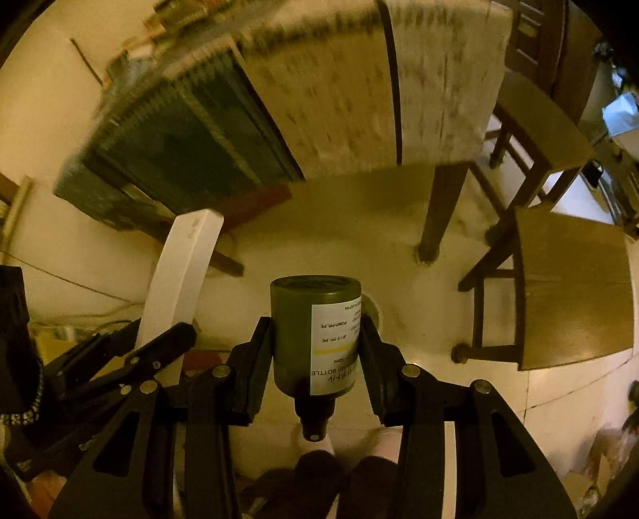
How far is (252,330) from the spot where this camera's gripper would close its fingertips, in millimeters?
721

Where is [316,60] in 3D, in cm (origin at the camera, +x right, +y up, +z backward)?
(0.3, 17.4, -15.6)

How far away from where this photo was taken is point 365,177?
33.85 inches

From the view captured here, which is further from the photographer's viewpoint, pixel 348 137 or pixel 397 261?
pixel 397 261

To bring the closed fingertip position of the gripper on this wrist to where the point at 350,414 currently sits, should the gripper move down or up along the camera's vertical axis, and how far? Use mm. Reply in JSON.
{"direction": "down", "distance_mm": 410}

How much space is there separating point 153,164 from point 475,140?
421 millimetres

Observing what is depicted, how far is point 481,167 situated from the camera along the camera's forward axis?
716 mm

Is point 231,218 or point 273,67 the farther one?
point 231,218

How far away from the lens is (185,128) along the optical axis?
219 mm

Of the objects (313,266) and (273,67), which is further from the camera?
(313,266)

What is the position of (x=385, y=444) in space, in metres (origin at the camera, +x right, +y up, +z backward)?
(0.195, -0.486, -0.509)

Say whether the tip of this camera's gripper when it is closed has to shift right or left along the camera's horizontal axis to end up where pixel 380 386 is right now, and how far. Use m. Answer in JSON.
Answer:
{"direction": "right", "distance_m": 0.021}

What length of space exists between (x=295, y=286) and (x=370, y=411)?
0.686 meters

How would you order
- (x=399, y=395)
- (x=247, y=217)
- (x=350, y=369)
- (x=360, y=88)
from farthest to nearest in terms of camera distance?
(x=247, y=217)
(x=360, y=88)
(x=350, y=369)
(x=399, y=395)

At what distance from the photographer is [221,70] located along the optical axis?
0.518ft

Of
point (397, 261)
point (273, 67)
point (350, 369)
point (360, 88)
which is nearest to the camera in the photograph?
point (350, 369)

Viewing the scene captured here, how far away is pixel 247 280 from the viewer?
86.0 cm

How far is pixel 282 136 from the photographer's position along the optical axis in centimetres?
24.7

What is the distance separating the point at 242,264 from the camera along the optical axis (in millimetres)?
887

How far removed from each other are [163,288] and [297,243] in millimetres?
699

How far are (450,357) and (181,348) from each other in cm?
70.5

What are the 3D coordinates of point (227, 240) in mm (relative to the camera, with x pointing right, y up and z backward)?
(-341, 96, -943)

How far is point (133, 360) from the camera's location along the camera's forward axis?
10.5 cm

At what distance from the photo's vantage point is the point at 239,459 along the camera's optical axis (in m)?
0.659

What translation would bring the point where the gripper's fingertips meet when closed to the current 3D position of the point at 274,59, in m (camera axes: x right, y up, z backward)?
(-0.034, 0.211, -0.024)

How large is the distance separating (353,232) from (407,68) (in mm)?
656

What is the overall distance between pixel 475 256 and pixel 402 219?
0.908 ft
